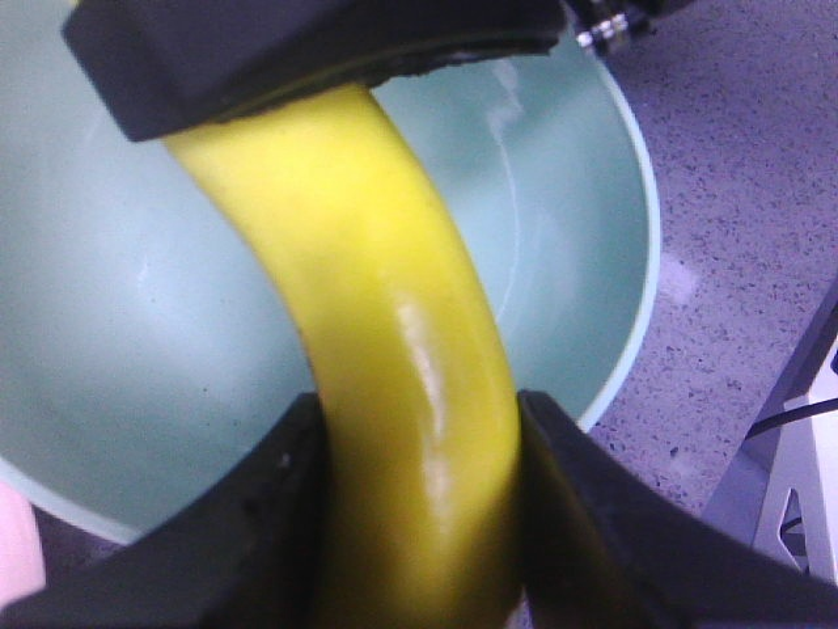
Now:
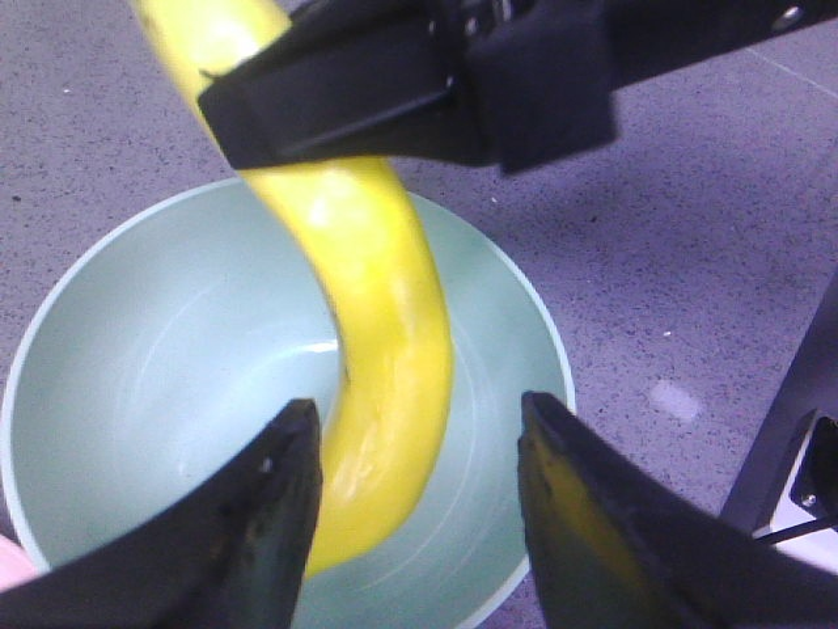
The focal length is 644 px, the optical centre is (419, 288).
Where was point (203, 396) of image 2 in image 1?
[175, 202]
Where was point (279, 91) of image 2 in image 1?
moved
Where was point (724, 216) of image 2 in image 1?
[811, 38]
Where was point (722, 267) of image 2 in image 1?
[805, 98]
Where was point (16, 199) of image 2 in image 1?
out of view
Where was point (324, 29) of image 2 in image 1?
moved
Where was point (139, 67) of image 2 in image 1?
out of view
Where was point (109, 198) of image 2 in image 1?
out of view
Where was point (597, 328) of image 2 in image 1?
[656, 158]
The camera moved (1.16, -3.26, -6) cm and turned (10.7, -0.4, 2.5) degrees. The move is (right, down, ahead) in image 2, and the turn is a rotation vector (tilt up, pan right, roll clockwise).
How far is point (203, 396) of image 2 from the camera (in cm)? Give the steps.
In image 1: (175, 202)
Lens distortion: small
With the camera's turn undone = (175, 202) rotated by (-10.7, 0.4, -2.5) degrees = (181, 333)
Parallax in y = 333 - 396 = -63 px
Pixels from centre = 333 - 288 = 45 px
Depth = (focal length × move down - pixels from centre × move ahead) / parallax = (644 × (-3.26) - 45 × (-6)) / (-63) = (-2099.44 - (-270)) / (-63) = -1829.44 / (-63) = 29.0 cm
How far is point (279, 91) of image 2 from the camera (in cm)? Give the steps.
In image 1: it moved, so can't triangulate
Depth by eye ≈ 13.6 cm
